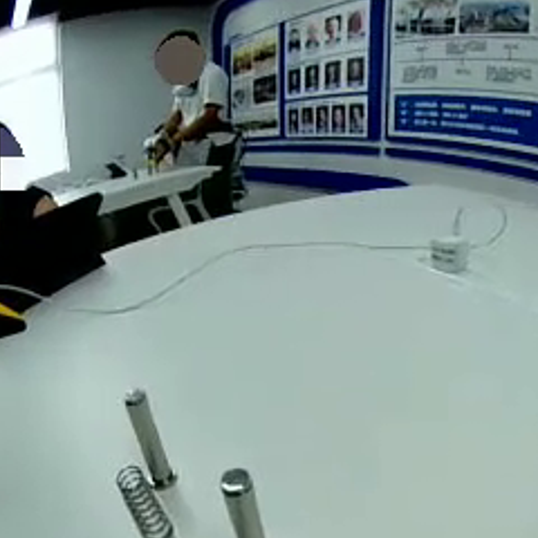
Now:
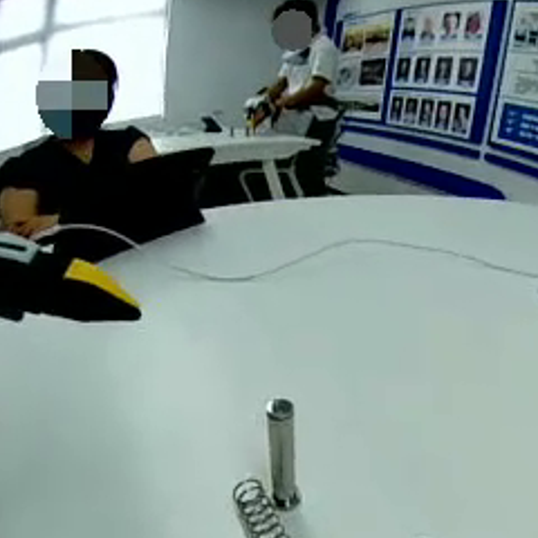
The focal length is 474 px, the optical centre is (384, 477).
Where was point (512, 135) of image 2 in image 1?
[407, 125]
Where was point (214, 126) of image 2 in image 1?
[118, 172]
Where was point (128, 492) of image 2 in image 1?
[40, 502]
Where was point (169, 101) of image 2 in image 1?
[72, 155]
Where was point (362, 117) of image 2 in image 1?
[261, 136]
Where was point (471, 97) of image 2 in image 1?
[363, 96]
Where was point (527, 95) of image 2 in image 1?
[416, 83]
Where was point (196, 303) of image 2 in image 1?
[95, 337]
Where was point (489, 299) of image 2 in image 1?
[366, 277]
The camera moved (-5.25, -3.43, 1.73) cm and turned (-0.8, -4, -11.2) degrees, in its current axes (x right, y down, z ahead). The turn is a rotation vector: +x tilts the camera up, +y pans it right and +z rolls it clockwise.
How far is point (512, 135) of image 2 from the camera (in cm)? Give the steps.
In image 1: (407, 125)
Lens distortion: too large to triangulate
Depth by eye ~ 213.2 cm
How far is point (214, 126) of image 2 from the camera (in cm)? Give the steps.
In image 1: (118, 172)
Lens distortion: too large to triangulate
Depth by eye ~ 233.2 cm
